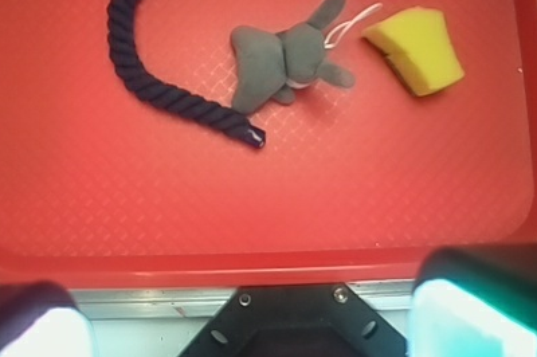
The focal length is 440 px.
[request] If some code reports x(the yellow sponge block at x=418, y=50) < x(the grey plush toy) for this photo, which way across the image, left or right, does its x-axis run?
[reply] Left
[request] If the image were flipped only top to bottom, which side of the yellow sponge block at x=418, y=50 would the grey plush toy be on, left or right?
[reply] Left
